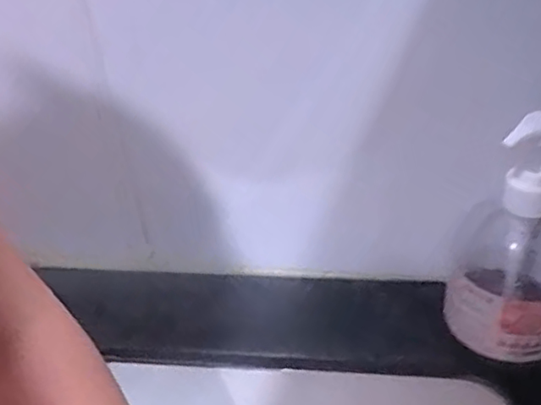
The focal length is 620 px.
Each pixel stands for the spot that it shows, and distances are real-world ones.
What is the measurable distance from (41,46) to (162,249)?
17.5 centimetres

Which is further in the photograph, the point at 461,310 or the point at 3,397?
the point at 461,310

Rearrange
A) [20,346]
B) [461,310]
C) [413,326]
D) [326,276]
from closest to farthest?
[20,346] < [461,310] < [413,326] < [326,276]

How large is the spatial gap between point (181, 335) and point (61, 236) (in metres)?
0.137

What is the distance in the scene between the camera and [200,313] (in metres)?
0.466

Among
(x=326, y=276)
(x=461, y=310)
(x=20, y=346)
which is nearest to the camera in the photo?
(x=20, y=346)

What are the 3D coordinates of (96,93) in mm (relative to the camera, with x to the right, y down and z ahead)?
(-124, -78, 449)

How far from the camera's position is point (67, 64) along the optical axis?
1.452ft

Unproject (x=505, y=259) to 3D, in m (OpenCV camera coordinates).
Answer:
(0.160, 0.039, 0.410)

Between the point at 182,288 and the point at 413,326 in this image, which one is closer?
the point at 413,326

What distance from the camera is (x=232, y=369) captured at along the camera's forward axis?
0.454m

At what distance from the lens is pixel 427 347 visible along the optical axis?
0.428 m

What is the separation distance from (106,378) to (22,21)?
25.1 cm

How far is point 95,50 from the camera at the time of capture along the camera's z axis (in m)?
0.434

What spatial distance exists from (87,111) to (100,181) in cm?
5.7

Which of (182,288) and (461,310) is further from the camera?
(182,288)

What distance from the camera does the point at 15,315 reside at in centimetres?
30.5

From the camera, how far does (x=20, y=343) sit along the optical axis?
0.305 metres

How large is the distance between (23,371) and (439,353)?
0.871 feet

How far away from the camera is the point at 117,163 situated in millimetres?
474

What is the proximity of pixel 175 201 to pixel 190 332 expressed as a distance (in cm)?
10.1

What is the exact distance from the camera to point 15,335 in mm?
305

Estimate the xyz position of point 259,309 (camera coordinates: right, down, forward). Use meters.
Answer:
(-0.008, 0.082, 0.469)
